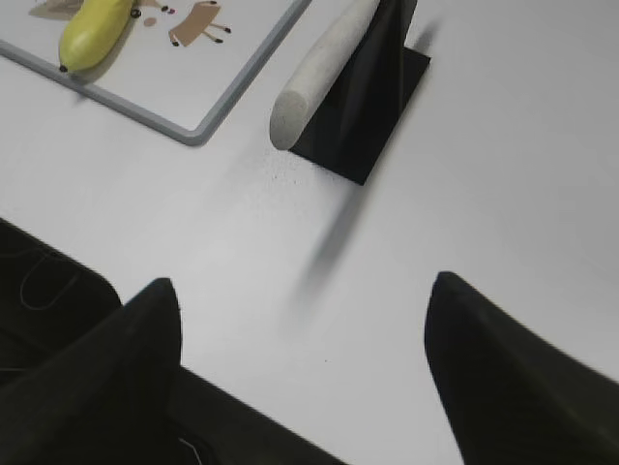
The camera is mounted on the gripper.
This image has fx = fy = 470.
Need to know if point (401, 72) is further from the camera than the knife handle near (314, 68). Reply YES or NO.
YES
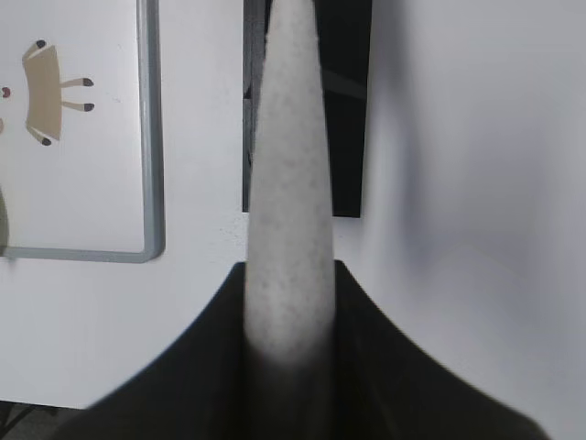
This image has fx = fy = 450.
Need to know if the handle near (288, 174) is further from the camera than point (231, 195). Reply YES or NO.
NO
